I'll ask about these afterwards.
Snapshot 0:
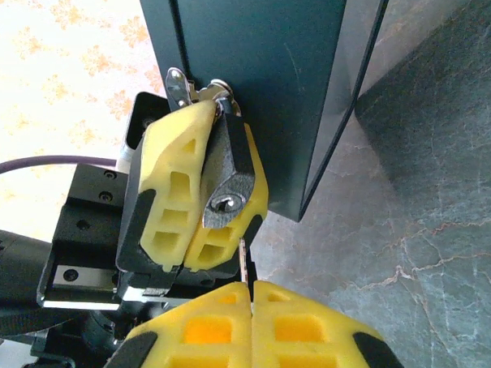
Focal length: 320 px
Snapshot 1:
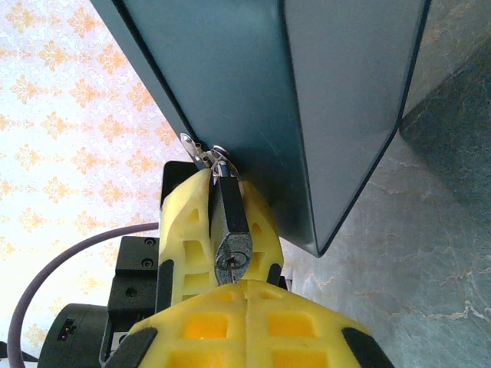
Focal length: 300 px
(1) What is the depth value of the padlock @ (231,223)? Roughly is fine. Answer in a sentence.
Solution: It's about 100 mm away.
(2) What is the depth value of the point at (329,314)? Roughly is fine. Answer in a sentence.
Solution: The depth is 69 mm.
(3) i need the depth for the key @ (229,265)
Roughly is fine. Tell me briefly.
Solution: Somewhere near 106 mm.
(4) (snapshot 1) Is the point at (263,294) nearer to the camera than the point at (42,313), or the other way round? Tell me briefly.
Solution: The point at (263,294), by the look of it.
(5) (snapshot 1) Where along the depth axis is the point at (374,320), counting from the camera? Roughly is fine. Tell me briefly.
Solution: About 248 mm.
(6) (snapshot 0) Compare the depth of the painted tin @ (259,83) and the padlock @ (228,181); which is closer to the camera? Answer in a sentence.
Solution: The padlock sits closer.
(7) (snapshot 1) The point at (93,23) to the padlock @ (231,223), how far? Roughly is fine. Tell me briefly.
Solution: About 689 mm.
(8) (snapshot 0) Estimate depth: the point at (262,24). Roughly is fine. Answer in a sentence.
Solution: The point at (262,24) sits about 95 mm away.
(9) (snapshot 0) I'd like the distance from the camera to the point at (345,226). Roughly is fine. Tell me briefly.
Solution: 230 mm from the camera.
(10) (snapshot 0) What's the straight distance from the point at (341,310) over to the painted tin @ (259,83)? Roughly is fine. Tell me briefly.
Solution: Close to 169 mm.
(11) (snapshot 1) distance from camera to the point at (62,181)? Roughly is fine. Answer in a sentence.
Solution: I'd estimate 656 mm.
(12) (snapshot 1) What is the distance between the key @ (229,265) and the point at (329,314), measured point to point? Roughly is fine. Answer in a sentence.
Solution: I get 44 mm.
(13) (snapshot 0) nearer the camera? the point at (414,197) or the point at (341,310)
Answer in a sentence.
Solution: The point at (414,197) is nearer.
